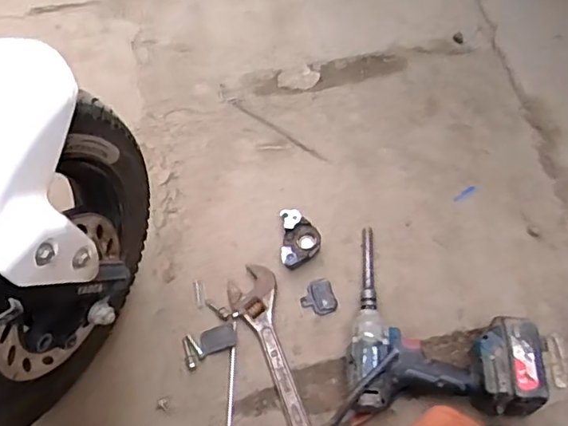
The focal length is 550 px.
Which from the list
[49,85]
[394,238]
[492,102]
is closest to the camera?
[49,85]

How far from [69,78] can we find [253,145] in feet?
1.44

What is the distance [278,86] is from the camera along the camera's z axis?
3.132ft

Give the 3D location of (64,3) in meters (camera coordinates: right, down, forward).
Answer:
(-0.408, -0.389, 1.032)

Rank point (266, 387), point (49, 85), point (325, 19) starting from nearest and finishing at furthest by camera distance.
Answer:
point (49, 85) → point (266, 387) → point (325, 19)

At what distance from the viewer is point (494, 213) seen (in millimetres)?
823

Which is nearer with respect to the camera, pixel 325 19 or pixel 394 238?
pixel 394 238

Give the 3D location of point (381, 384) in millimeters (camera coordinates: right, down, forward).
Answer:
(123, 215, 684)

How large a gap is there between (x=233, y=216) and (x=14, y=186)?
17.48 inches

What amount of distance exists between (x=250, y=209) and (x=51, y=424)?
39.4cm

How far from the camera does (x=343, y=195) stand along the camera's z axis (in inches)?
33.51

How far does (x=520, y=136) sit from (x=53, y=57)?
707mm

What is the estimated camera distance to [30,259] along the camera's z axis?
0.41 metres

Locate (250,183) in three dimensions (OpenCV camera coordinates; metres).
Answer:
(-0.052, -0.046, 0.864)

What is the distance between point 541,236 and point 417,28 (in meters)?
0.45

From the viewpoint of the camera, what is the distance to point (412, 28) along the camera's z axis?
3.342ft

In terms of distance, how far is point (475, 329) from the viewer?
767 millimetres

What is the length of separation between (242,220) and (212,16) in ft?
1.39

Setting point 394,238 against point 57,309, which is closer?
point 57,309

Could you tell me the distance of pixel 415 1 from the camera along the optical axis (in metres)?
1.05

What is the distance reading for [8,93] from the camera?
45.5cm

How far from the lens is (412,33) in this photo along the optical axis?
1008 millimetres

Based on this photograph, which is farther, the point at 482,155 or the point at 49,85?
the point at 482,155
